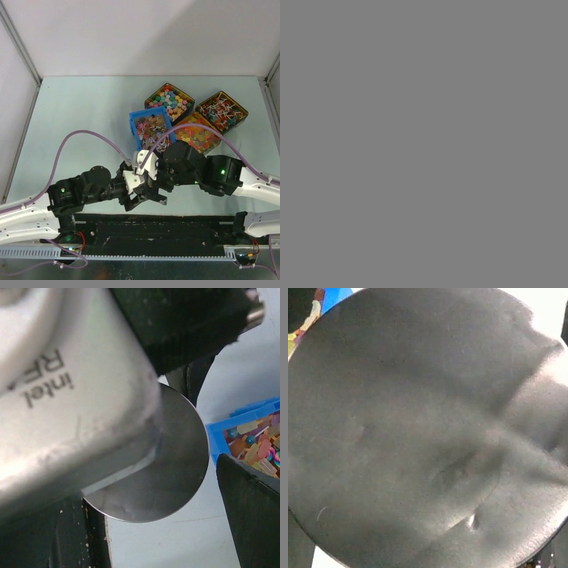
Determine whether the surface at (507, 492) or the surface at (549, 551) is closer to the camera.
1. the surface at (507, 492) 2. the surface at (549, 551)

1.

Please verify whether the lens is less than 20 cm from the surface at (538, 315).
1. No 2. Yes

2.

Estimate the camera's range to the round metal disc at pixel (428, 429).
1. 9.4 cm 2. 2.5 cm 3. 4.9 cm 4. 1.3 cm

1.

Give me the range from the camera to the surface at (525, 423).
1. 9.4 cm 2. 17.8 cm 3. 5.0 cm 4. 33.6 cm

1.

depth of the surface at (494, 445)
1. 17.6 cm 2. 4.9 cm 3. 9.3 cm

3.

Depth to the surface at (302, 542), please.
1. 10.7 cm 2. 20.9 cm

1.

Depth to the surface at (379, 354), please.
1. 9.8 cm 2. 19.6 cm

1.

